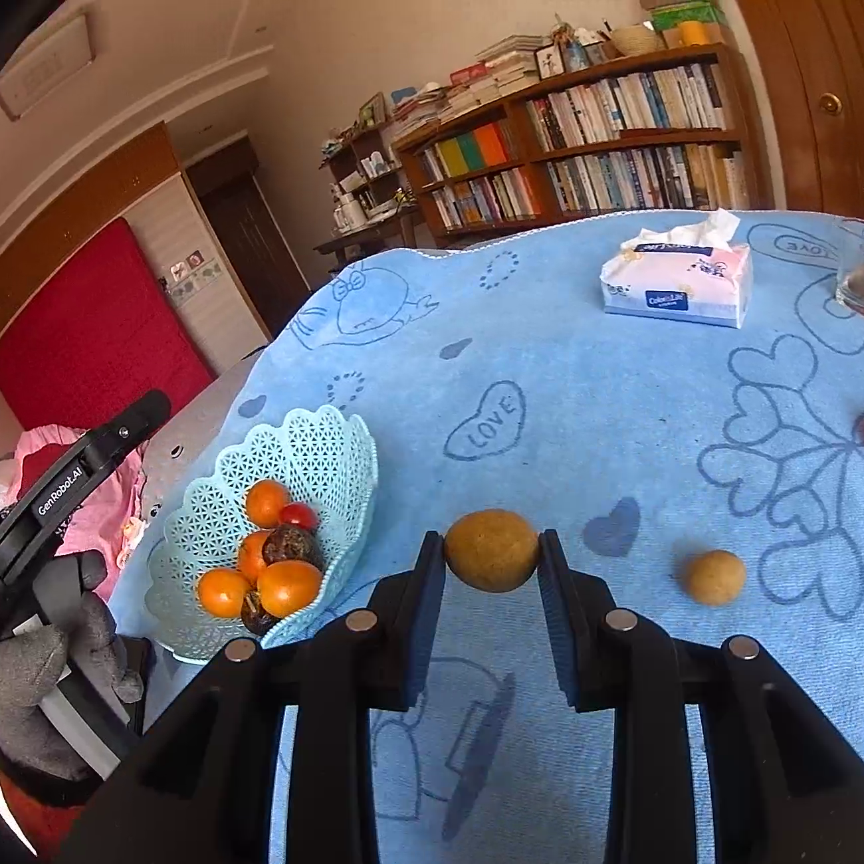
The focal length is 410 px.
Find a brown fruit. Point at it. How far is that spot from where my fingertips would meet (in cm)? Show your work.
Where the fingertips would meet: pixel (494, 550), depth ≈ 12.9 cm
Brown fruit: pixel (491, 550), depth ≈ 10.9 cm
Ahead = object depth − fingertip depth = 10.9 − 12.9 = -2.0 cm
Right of the fingertips ≈ -0.1 cm
Down from the fingertips ≈ -0.6 cm
Straight-line distance = √(ahead² + right² + down²) = √((-2.0)² + (-0.1)² + (-0.6)²) = 2.1 cm
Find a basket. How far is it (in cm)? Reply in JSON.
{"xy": [335, 439], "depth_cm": 30.3}
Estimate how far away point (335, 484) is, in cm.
30.1
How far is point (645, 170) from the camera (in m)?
1.047
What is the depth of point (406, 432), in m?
0.330
